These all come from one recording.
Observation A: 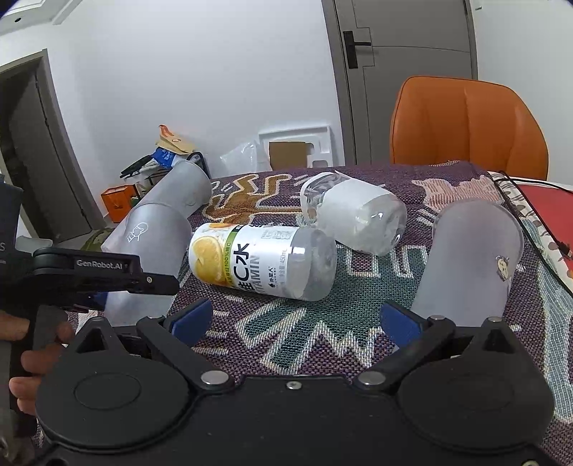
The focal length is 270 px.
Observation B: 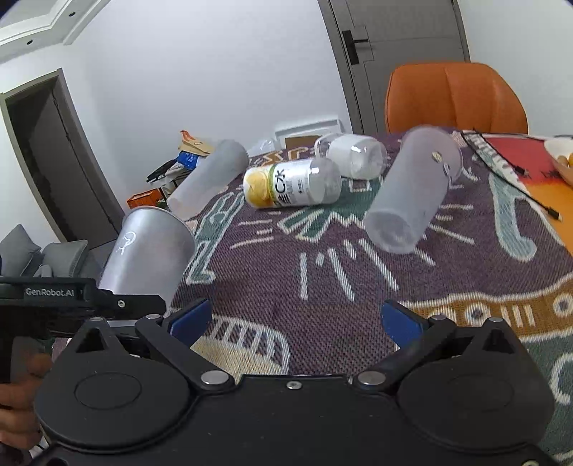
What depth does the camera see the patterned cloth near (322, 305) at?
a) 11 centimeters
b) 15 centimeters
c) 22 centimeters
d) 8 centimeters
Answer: c
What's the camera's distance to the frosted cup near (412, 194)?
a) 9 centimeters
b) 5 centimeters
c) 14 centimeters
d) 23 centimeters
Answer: d
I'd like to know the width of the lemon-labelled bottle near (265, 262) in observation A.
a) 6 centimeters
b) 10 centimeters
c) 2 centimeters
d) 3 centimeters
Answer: a
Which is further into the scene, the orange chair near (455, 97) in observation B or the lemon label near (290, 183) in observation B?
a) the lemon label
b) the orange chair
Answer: b
